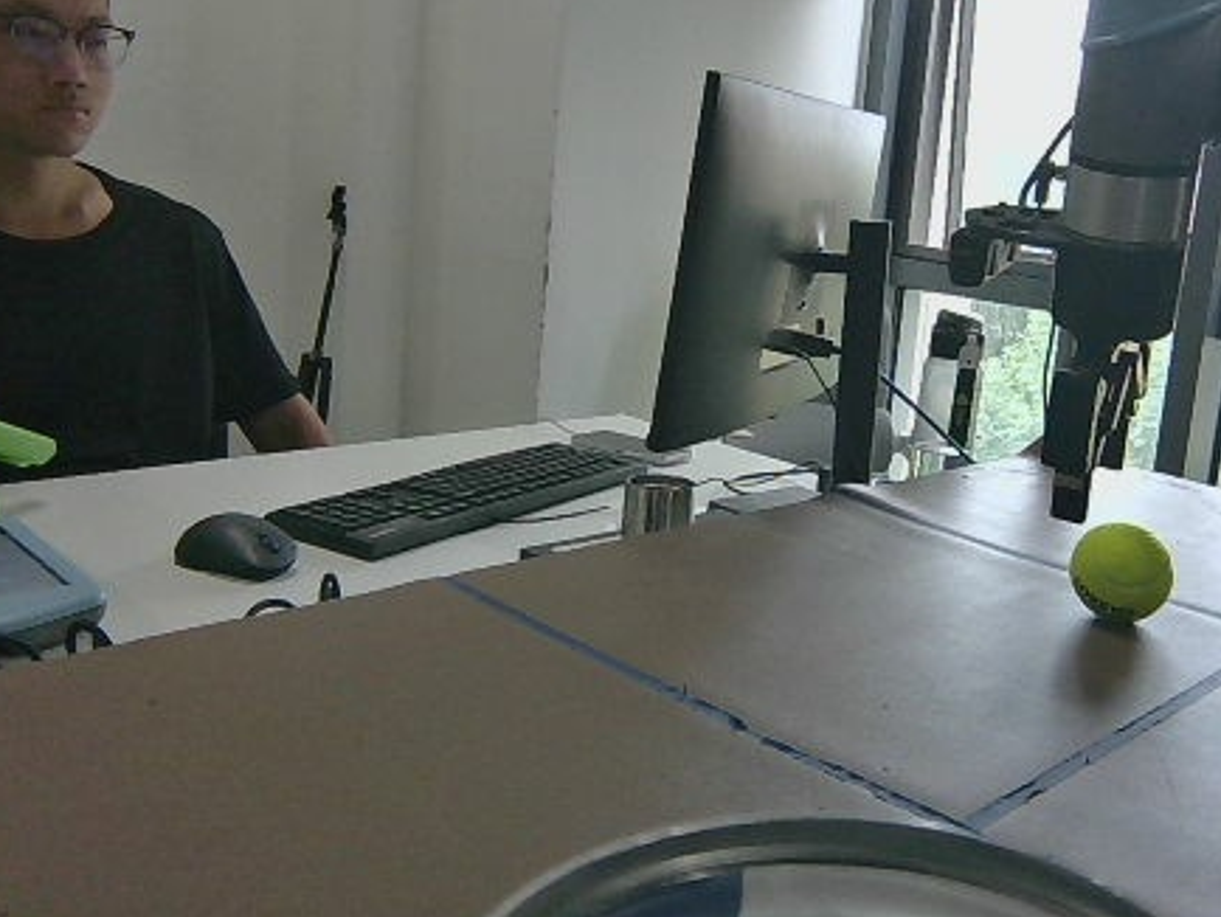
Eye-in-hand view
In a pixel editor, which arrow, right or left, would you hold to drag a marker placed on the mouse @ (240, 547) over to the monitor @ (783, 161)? right
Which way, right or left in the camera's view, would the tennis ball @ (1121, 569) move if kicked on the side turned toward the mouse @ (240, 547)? right
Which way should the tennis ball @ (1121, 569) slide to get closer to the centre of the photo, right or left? left
